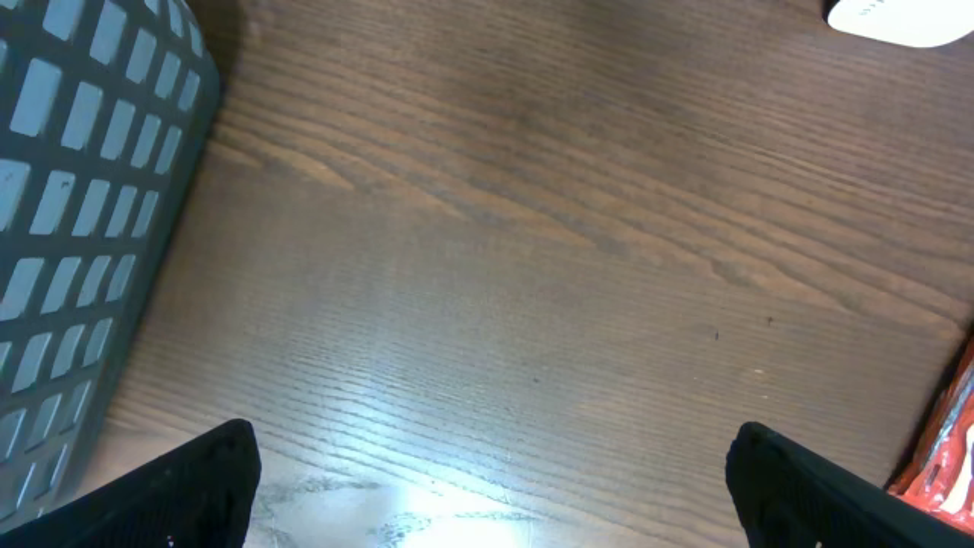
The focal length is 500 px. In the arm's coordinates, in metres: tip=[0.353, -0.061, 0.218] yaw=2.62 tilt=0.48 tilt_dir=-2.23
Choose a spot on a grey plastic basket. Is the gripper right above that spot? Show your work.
Grey plastic basket: at (110, 82)
Going straight down, the gripper lands at: (464, 332)
Error right in the image ≈ -0.149 m
Error up in the image ≈ 0.114 m
Image right, in the arm's axes = (cos(yaw), sin(yaw)) = (cos(2.62), sin(2.62)) = (-0.867, 0.498)
Image up, in the arm's axes = (-sin(yaw), cos(yaw)) = (-0.498, -0.867)
Move = error right × image right + error up × image up = -0.149 × (-0.867, 0.498) + 0.114 × (-0.498, -0.867) = (0.072, -0.173) m
Target = tip + move = (0.353, -0.061) + (0.072, -0.173) = (0.425, -0.234) m
Distance to move = √(0.072² + (-0.173)²) = 0.187 m
Lined up (within 0.02 m)? 0.187 ≥ 0.02, so no
